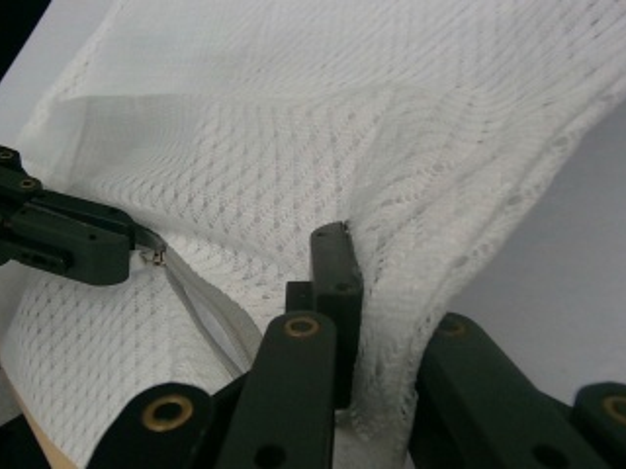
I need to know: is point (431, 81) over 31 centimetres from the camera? No
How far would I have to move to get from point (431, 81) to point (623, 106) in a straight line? That's roughly 5.7 centimetres.
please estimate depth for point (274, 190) Depth: 15.9 centimetres.
